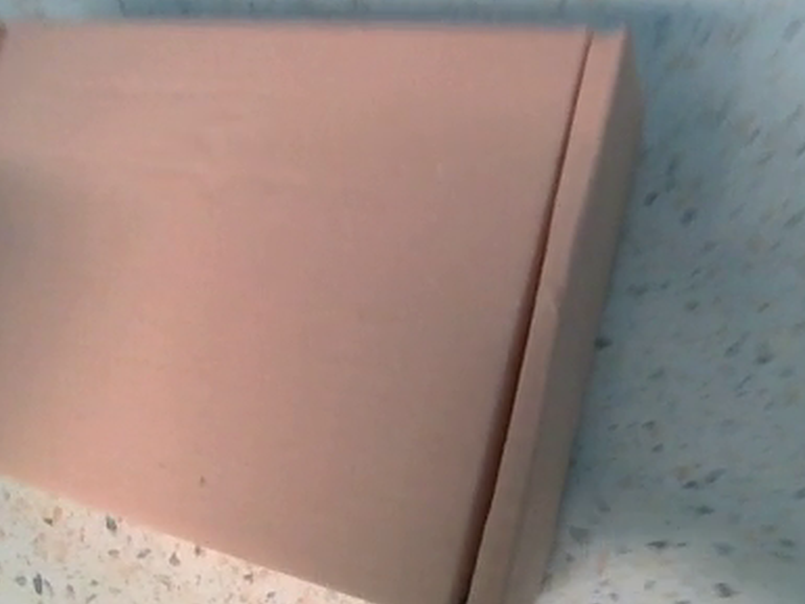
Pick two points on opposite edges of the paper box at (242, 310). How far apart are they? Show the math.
True size ≈ 10.1 cm
Endpoints: (193, 541), (304, 24)
Size in the image = √((304 − 193)² + (541 − 24)²) = 529 px
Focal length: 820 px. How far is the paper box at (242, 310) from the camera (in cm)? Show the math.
Depth = focal length × true size / size in the image = 820 × 10.1 / 529 = 15.7 cm
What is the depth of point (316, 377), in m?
0.143
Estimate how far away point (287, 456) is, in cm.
14.2
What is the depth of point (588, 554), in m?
0.162
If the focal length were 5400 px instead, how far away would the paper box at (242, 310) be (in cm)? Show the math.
Depth = focal length × true size / size in the image = 5400 × 10.1 / 529 = 103.1 cm
